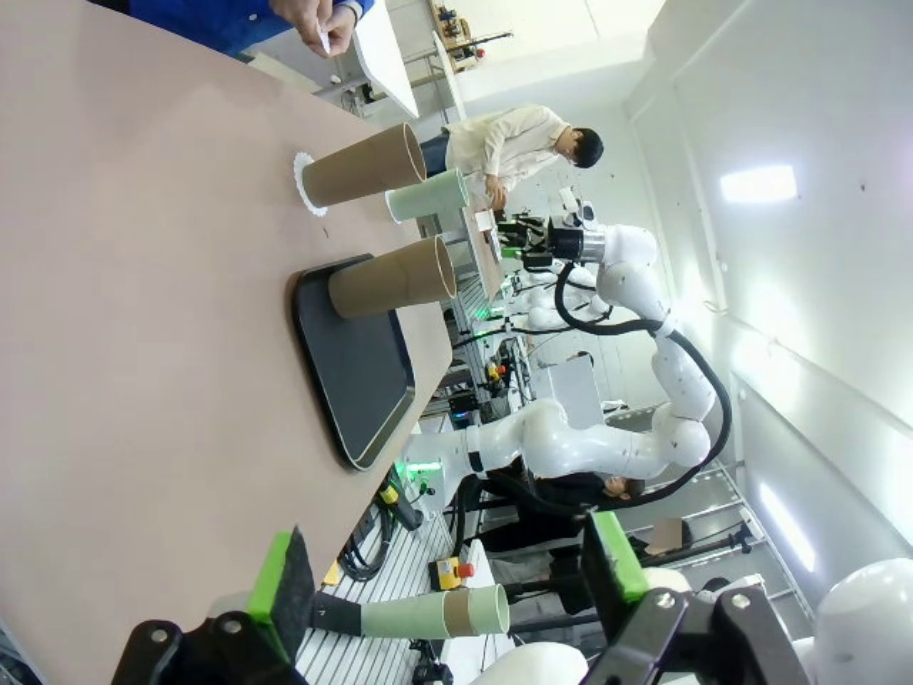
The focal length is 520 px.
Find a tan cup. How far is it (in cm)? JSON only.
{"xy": [414, 274], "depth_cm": 63.6}
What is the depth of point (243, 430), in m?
0.437
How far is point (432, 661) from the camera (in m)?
0.956
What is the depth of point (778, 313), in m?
3.178
